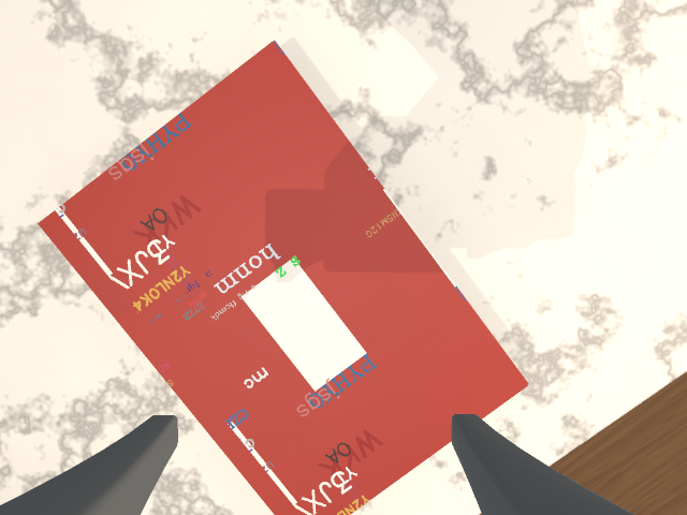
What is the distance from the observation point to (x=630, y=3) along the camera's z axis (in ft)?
0.92

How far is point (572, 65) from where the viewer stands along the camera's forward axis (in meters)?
0.28

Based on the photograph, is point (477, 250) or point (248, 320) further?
point (477, 250)

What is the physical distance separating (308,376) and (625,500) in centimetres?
120.7

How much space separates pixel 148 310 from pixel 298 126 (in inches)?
4.26

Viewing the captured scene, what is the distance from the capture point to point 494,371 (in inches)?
10.45

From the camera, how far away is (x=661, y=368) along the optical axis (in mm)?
299

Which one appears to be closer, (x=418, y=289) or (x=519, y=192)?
(x=418, y=289)

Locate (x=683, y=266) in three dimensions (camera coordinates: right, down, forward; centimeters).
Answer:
(17.6, 0.5, 29.4)

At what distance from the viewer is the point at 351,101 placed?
0.28 metres

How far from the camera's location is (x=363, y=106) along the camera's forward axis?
28.3cm

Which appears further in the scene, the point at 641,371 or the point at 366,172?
the point at 641,371

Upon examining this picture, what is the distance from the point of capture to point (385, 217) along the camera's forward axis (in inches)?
10.13

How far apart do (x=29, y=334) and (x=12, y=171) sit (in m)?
0.08

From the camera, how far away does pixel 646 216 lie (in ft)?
0.95

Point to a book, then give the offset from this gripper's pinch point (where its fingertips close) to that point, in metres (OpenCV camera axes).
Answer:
[283, 294], offset (-0.020, -0.030, 0.104)

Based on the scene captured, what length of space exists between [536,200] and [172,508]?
0.25 meters

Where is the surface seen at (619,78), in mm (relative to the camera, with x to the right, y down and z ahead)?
(138, -89, 284)
